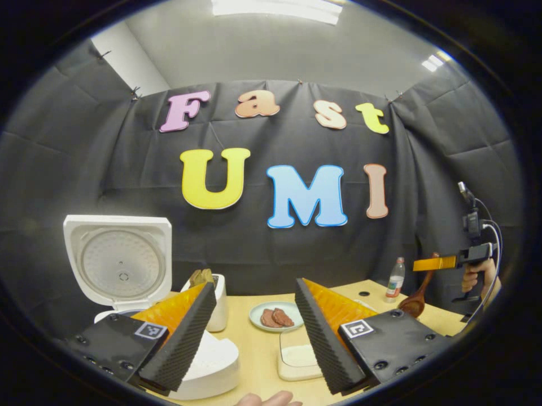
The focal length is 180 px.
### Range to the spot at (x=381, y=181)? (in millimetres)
The depth is 856mm.

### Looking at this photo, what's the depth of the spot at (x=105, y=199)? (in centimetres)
Approximately 71cm.

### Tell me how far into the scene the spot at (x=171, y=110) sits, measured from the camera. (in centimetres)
Around 87cm.

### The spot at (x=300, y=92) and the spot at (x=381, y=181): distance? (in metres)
roughly 0.79m

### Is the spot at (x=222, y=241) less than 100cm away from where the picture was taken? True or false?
true

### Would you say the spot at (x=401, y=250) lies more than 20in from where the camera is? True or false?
true

